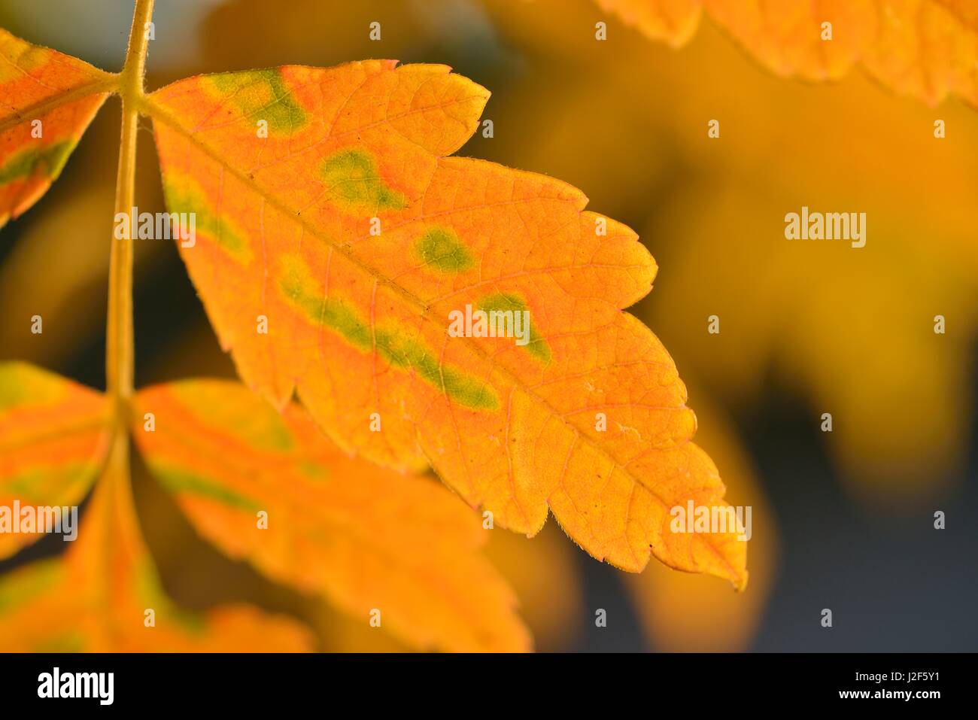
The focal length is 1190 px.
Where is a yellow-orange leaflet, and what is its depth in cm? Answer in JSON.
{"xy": [393, 281], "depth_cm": 10.7}
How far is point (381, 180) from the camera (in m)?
0.10
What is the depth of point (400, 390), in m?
0.11
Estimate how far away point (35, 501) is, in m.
0.14
